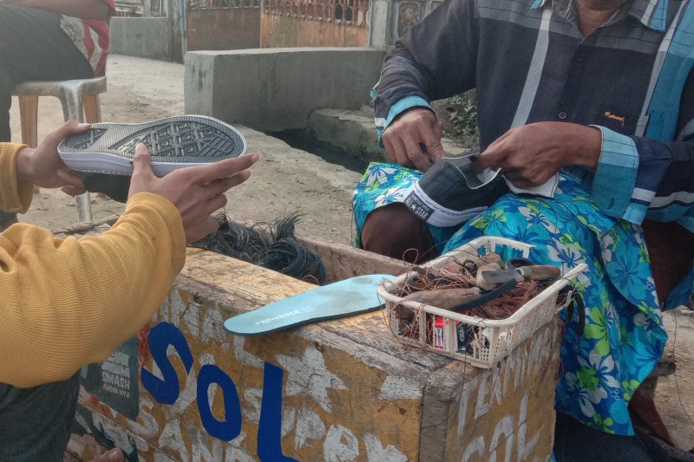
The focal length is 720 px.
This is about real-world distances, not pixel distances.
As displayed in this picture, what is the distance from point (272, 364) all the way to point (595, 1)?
127cm

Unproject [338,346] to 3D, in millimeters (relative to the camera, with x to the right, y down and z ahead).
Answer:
(-16, 217, 1354)

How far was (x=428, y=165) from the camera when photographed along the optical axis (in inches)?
80.7

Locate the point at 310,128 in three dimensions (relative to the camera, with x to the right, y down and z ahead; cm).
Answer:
(-33, -91, 637)

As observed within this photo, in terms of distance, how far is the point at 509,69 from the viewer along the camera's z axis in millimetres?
2076

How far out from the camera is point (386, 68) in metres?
2.33

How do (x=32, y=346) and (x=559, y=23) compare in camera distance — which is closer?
(x=32, y=346)

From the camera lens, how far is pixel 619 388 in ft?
5.41

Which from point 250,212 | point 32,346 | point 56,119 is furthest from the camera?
point 56,119

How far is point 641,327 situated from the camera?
177 centimetres

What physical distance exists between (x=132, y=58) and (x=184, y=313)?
365 inches

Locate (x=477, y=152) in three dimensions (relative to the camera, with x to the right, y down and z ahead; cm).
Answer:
(36, -22, 199)

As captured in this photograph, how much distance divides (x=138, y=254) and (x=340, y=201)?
3.16 meters

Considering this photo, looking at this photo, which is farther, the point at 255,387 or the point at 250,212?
the point at 250,212

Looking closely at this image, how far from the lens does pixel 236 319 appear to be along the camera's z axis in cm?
146

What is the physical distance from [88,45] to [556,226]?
2677 mm

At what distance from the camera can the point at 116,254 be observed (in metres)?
1.19

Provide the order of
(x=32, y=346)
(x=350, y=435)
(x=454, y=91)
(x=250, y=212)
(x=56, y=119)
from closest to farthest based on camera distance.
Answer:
(x=32, y=346) < (x=350, y=435) < (x=454, y=91) < (x=250, y=212) < (x=56, y=119)

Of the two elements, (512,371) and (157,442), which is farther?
(157,442)

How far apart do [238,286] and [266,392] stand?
270 mm

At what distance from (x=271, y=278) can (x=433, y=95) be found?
959 mm

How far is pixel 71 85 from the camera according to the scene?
3338mm

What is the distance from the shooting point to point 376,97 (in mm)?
2283
